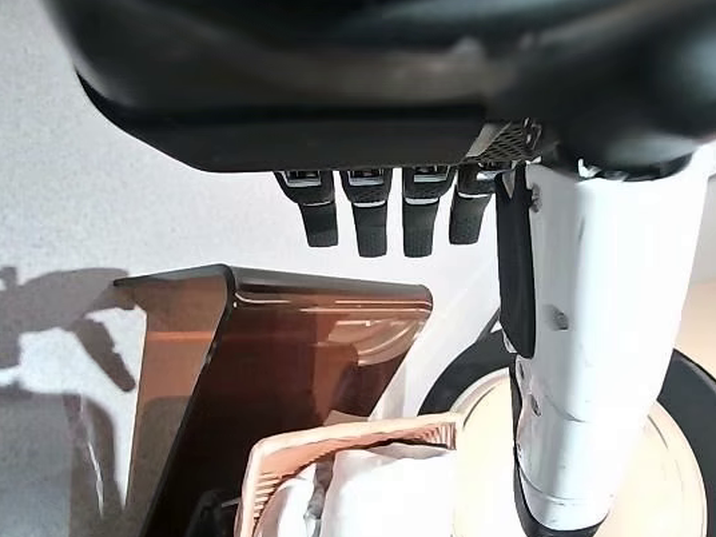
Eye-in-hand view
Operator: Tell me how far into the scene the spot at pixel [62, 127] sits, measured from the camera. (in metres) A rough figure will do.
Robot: Estimated at 0.61m.
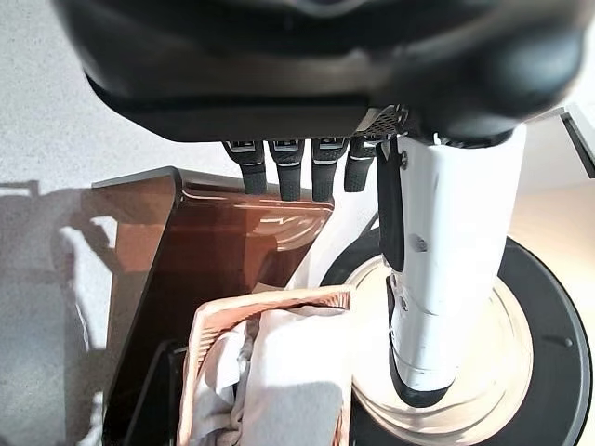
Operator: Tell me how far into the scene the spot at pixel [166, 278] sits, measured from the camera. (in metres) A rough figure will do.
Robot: Estimated at 0.37m.
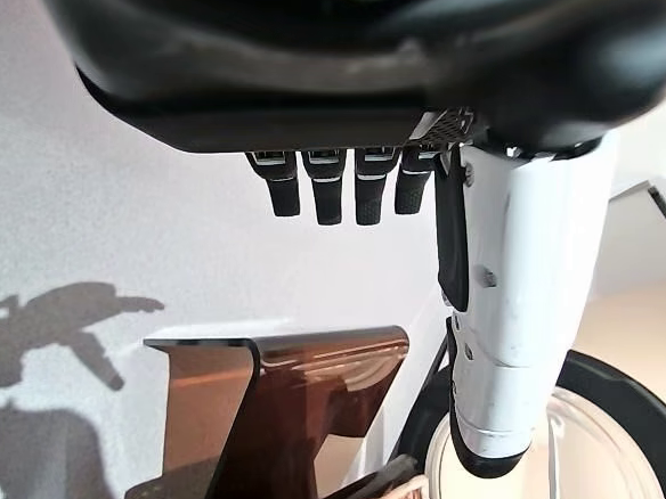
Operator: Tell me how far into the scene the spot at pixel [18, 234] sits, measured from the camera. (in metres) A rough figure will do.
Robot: Estimated at 0.55m.
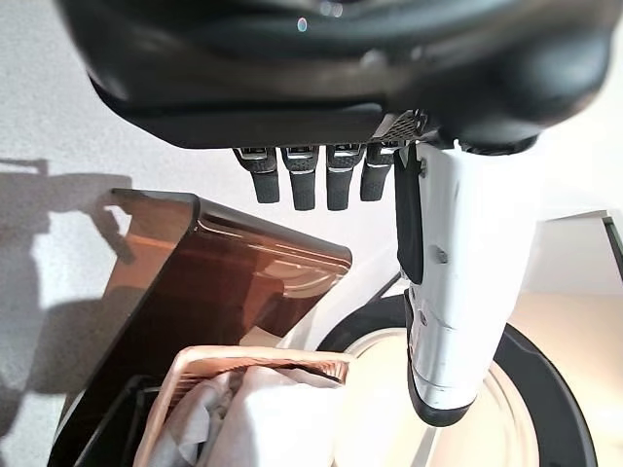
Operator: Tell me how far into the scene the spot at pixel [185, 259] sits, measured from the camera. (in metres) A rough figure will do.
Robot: Estimated at 0.33m.
